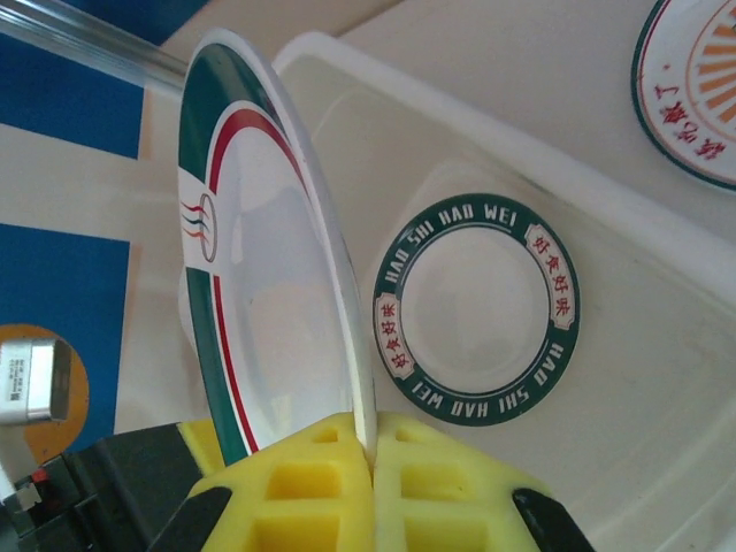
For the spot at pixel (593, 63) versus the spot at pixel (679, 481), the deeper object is the spot at pixel (593, 63).
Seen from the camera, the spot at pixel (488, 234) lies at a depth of 13.9 inches.
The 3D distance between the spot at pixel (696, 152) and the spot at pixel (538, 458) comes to 8.9 inches.
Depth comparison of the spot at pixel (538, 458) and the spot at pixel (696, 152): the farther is the spot at pixel (538, 458).
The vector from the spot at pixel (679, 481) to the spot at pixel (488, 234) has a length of 7.9 inches.
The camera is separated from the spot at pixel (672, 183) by 11.3 inches.
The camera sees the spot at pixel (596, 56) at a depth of 12.9 inches.
